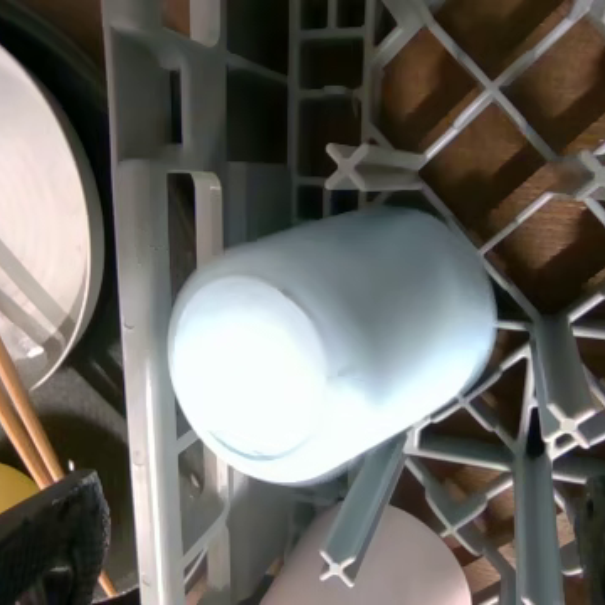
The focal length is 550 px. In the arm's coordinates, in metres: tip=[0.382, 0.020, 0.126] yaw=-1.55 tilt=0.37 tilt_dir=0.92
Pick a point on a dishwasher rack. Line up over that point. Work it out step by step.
Dishwasher rack: pixel (143, 252)
Where the gripper would land: (374, 425)
Gap right in the image ≈ -0.060 m
Gap up in the image ≈ 0.037 m
Image right, in the arm's axes = (cos(yaw), sin(yaw)) = (cos(-1.55), sin(-1.55)) = (0.021, -1.000)
Image up, in the arm's axes = (-sin(yaw), cos(yaw)) = (1.000, 0.021)
Move = gap right × image right + gap up × image up = -0.060 × (0.021, -1.000) + 0.037 × (1.000, 0.021) = (0.036, 0.061) m
New position = tip + move = (0.382, 0.020) + (0.036, 0.061) = (0.418, 0.081) m
Length of the move = √(0.036² + 0.061²) = 0.071 m
Already lined up (within 0.02 m)? 0.071 ≥ 0.02, so no
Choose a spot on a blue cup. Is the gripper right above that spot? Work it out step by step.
Blue cup: pixel (330, 352)
Where the gripper would land: (374, 425)
Gap right in the image ≈ -0.009 m
Gap up in the image ≈ 0.018 m
Image right, in the arm's axes = (cos(yaw), sin(yaw)) = (cos(-1.55), sin(-1.55)) = (0.021, -1.000)
Image up, in the arm's axes = (-sin(yaw), cos(yaw)) = (1.000, 0.021)
Move = gap right × image right + gap up × image up = -0.009 × (0.021, -1.000) + 0.018 × (1.000, 0.021) = (0.018, 0.009) m
New position = tip + move = (0.382, 0.020) + (0.018, 0.009) = (0.400, 0.029) m
Length of the move = √(0.018² + 0.009²) = 0.02012 m
Lined up (within 0.02 m)? 0.02012 ≥ 0.02, so no
